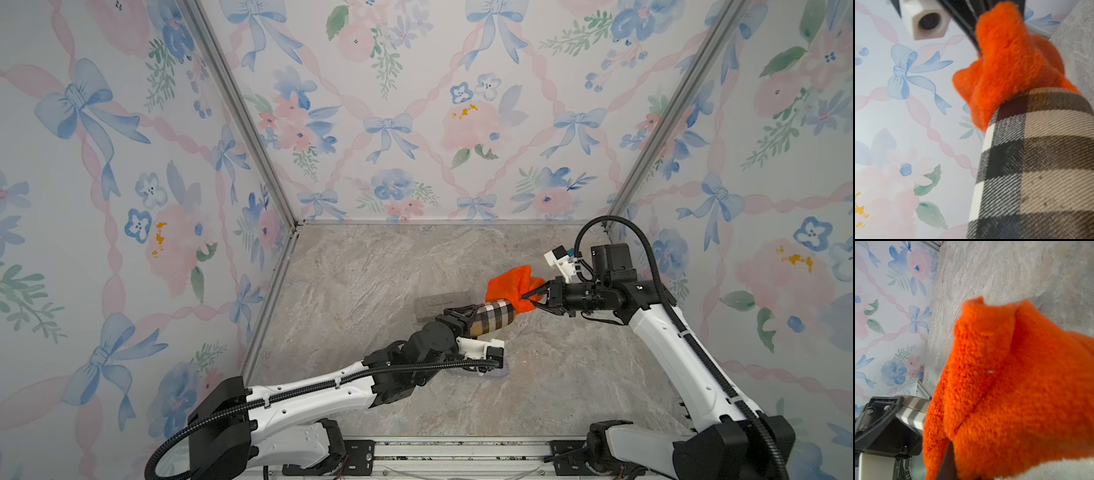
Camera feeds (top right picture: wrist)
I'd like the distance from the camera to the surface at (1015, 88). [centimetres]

around 11 centimetres

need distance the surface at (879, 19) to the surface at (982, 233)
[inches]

around 29 inches

